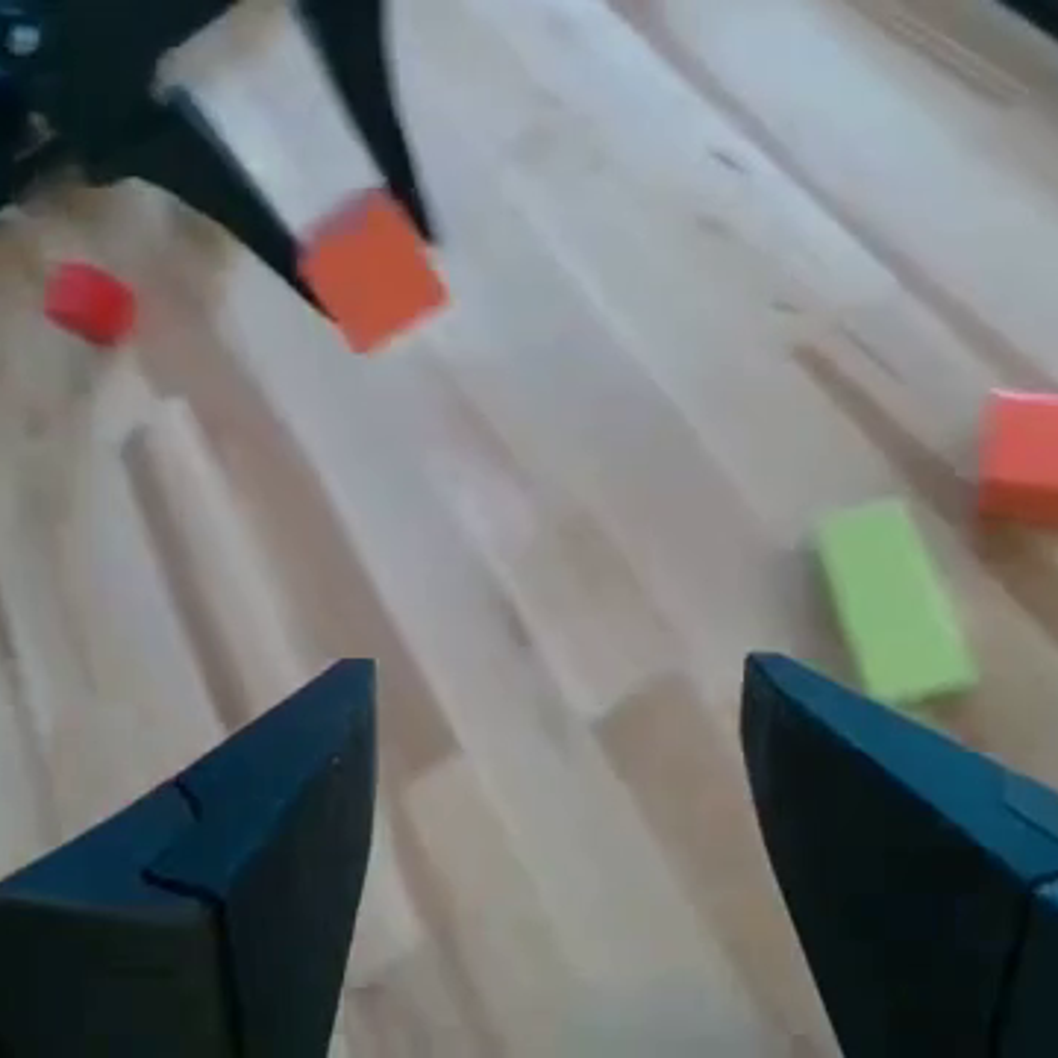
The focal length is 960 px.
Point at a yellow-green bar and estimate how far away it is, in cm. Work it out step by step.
Location: (903, 630)
Endpoints: (859, 507), (926, 696)
Apparent span = √((926 - 859)² + (696 - 507)²) = 201 px
Physical span ≈ 6.1 cm
Distance = focal length · physical span / apparent span = 960 · 6.1 / 201 = 29.1 cm
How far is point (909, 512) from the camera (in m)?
0.298
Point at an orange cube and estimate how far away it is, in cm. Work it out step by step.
Location: (365, 268)
Endpoints: (320, 303), (418, 238)
Apparent span = √((418 - 320)² + (303 - 238)²) = 118 px
Physical span ≈ 3.4 cm
Distance = focal length · physical span / apparent span = 960 · 3.4 / 118 = 27.7 cm
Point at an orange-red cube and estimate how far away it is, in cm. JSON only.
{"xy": [86, 298], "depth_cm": 47.6}
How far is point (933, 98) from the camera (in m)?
0.353
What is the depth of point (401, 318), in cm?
28.4
